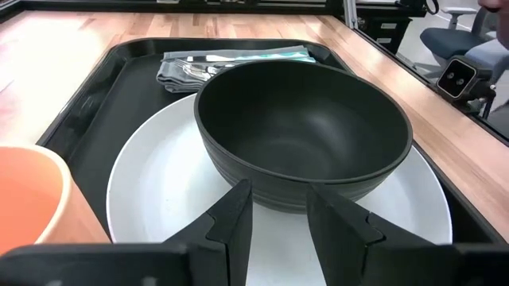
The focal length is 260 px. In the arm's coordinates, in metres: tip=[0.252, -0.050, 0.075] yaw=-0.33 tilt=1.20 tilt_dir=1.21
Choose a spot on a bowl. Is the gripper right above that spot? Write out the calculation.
Bowl: pixel (302, 126)
Going straight down, the gripper lands at: (263, 276)
Error right in the image ≈ 0.036 m
Error up in the image ≈ 0.123 m
Image right, in the arm's axes = (cos(yaw), sin(yaw)) = (cos(-0.33), sin(-0.33)) = (0.946, -0.324)
Image up, in the arm's axes = (-sin(yaw), cos(yaw)) = (0.324, 0.946)
Move = error right × image right + error up × image up = 0.036 × (0.946, -0.324) + 0.123 × (0.324, 0.946) = (0.074, 0.105) m
Target = tip + move = (0.252, -0.050) + (0.074, 0.105) = (0.326, 0.055) m
Distance to move = √(0.074² + 0.105²) = 0.128 m
Lined up (within 0.02 m)? 0.128 ≥ 0.02, so no
